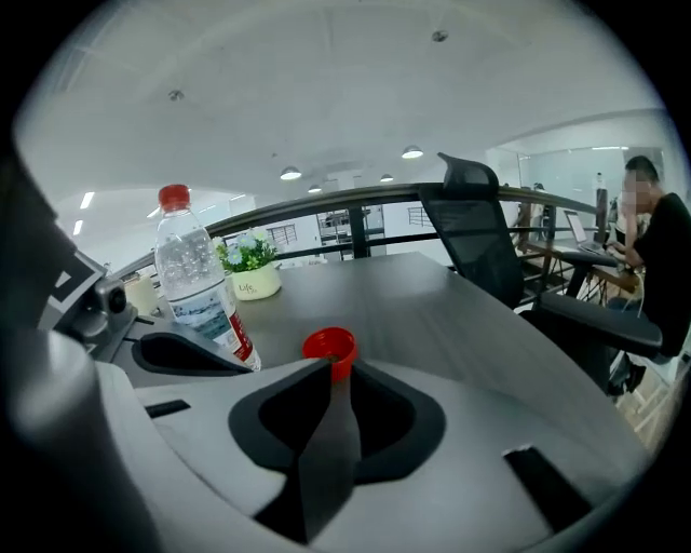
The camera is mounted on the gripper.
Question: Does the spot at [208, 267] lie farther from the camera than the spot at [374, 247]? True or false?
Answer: False

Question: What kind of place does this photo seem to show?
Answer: An office-like room

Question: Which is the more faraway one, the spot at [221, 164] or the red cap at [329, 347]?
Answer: The spot at [221, 164]

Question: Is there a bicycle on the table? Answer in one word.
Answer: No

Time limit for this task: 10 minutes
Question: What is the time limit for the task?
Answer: 10 minutes

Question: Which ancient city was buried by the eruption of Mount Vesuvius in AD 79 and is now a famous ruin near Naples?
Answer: The city was Pompeii.

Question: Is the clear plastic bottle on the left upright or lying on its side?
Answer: The bottle is standing upright.

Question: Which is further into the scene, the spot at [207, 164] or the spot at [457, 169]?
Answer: The spot at [207, 164]

